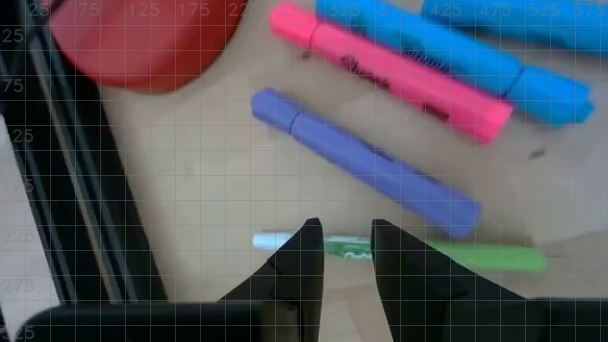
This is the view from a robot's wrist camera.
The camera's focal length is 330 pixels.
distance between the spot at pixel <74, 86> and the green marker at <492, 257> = 27.9 cm
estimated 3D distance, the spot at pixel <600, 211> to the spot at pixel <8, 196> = 42.2 cm
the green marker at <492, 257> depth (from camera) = 14.0 cm
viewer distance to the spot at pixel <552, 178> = 13.8 cm
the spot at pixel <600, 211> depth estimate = 13.1 cm
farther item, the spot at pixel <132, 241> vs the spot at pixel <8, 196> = The spot at pixel <8, 196>
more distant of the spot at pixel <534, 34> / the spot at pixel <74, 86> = The spot at pixel <74, 86>
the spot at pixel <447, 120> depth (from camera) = 14.4 cm
